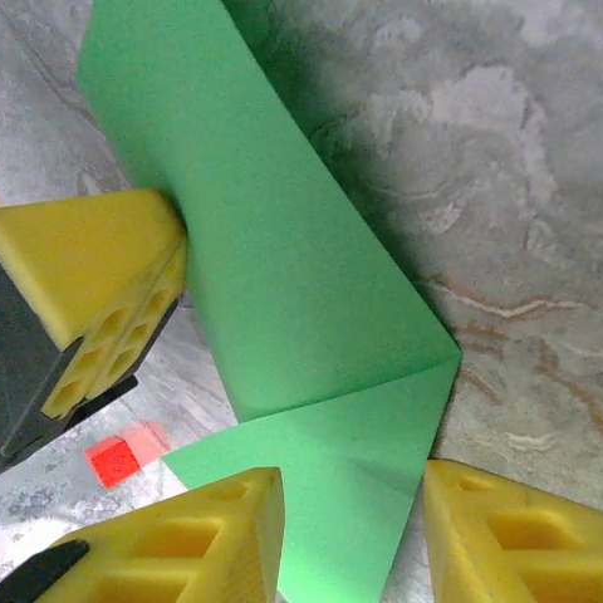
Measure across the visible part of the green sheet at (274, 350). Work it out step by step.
Physical size ~ 14.6 cm
Endpoints: (79, 66), (400, 533)
Size in pixels = sqrt((400 - 79)**2 + (533 - 66)**2) = 567 px
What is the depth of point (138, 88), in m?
0.11
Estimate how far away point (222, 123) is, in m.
0.09
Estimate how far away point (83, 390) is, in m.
0.13
